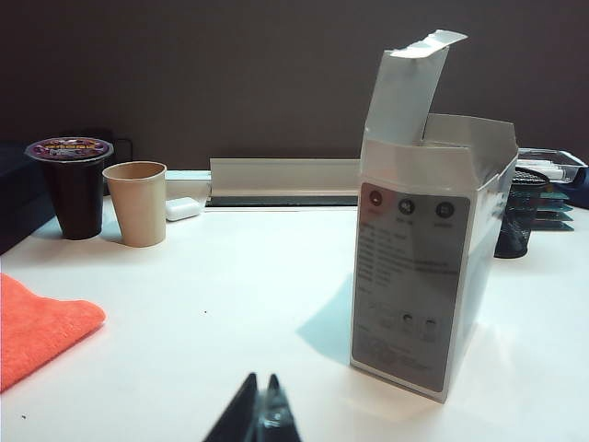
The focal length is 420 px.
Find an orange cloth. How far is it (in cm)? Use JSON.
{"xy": [41, 327], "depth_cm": 36.5}
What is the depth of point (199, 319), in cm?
40.0
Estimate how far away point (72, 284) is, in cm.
44.7
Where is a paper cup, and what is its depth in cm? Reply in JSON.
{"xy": [135, 183], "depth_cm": 48.8}
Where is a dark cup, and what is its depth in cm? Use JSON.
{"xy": [72, 170], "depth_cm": 49.1}
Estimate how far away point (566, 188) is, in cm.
71.2
